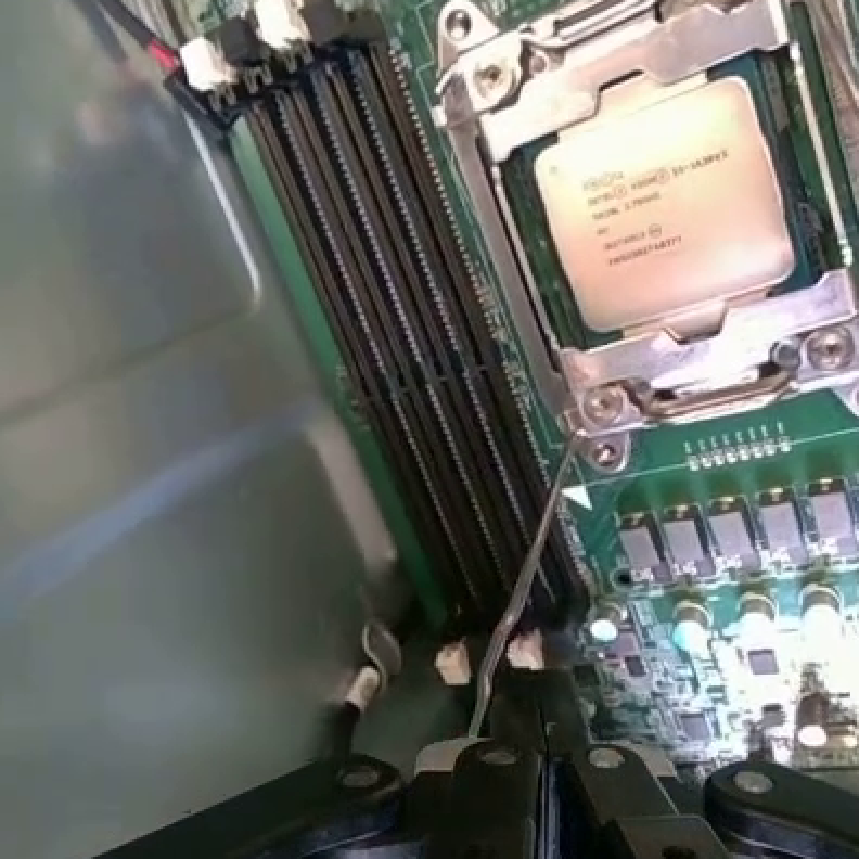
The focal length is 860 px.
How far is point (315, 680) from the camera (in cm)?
19.9
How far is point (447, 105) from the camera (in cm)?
17.5
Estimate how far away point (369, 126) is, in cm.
18.6
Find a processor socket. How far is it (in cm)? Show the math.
Position in the image: (669, 157)
Edge pixels: (630, 86), (700, 330)
Apparent span = √((700 - 630)² + (330 - 86)²) = 254 px
Actual span ≈ 4.8 cm
Distance from the camera = focal length · actual span / apparent span = 860 · 4.8 / 254 = 16.3 cm
